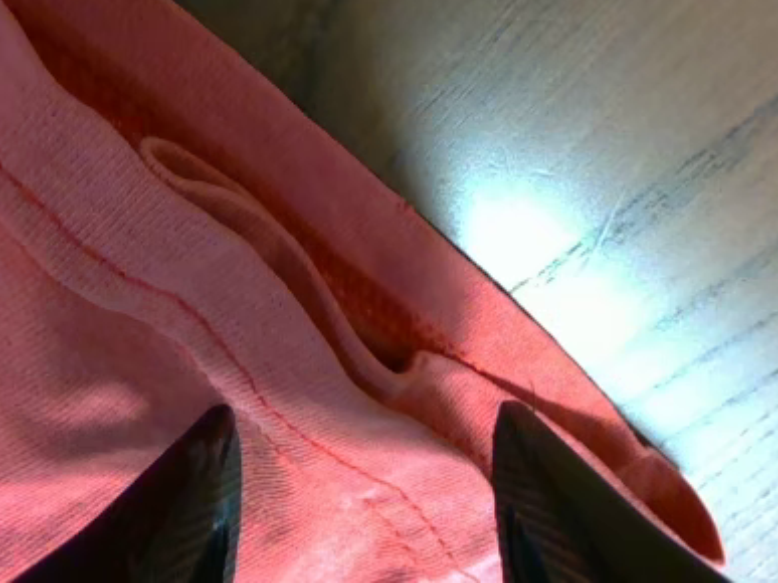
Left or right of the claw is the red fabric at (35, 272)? left
